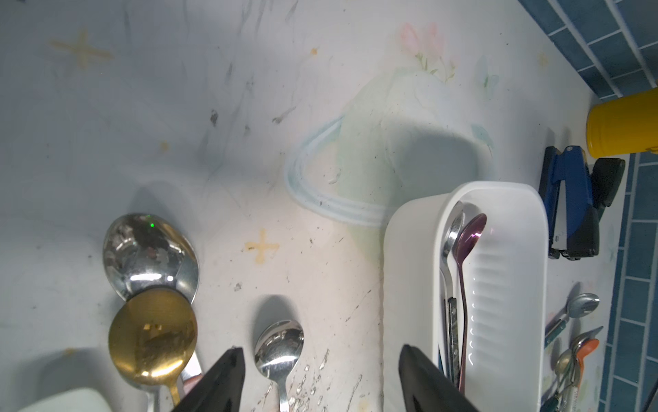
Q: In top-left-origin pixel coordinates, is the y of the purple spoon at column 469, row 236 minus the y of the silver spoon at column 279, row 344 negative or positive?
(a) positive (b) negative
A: b
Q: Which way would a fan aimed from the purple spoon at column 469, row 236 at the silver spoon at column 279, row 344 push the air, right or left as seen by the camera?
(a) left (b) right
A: a
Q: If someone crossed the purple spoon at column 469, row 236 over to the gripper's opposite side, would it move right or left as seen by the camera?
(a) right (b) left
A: b
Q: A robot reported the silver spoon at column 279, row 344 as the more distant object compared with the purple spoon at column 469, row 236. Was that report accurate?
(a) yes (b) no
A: b
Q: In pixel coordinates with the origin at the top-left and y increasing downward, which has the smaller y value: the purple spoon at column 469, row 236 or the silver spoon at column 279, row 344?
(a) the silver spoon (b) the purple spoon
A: b
